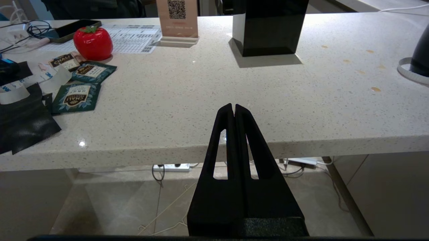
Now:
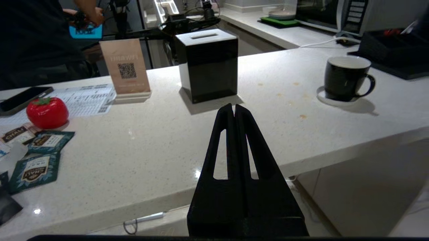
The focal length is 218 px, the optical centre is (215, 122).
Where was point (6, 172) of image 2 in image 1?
[51, 94]
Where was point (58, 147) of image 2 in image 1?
[99, 78]
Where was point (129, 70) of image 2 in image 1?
[179, 9]
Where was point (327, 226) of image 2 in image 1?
[355, 218]
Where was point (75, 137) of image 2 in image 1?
[116, 72]
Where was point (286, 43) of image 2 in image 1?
[362, 5]
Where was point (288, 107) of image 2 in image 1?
[357, 77]
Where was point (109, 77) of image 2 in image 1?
[157, 18]
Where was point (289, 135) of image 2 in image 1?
[355, 107]
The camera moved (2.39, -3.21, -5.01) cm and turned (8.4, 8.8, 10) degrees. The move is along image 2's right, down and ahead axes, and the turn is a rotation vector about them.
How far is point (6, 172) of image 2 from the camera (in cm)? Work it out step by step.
Same point in image 1: (51, 94)
Lens distortion: small
Without the rotation = (51, 94) rotated by (-8.4, -8.8, -10) degrees = (-9, 161)
Shift in x = -9 − 6 = -15 px
Pixels from centre = -9 − 215 = -224 px
Depth = (focal length × move right − pixels from centre × move ahead) ÷ shift = (218 × 2.39 − (-224) × (-5.01)) ÷ (-15) = (521.02 − 1122.24) ÷ (-15) = -601.22 ÷ (-15) = 40.1 cm
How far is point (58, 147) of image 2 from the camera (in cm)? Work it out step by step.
Same point in image 1: (99, 78)
Lens distortion: small
Without the rotation = (99, 78) rotated by (-8.4, -8.8, -10) degrees = (50, 133)
Shift in y = 133 − 147 = -14 px
Pixels from centre = 133 − 122 = 11 px
Depth = (focal length × move down − pixels from centre × move ahead) ÷ shift = (218 × (-3.21) − 11 × (-5.01)) ÷ (-14) = (-699.78 − (-55.11)) ÷ (-14) = -644.67 ÷ (-14) = 46.0 cm
